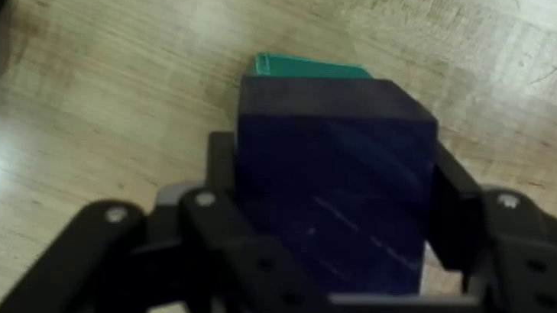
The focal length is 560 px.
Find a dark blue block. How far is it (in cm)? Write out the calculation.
Pixel: (335, 175)
Edges: (234, 164), (430, 191)
Size in the image = sqrt((430 - 234)^2 + (191 - 164)^2) = 198 px
Real size: about 5.0 cm
Depth = focal length * real size / size in the image = 560 * 5.0 / 198 = 14.1 cm
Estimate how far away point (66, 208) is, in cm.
25.4
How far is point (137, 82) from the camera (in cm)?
23.9
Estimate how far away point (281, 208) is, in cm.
14.6
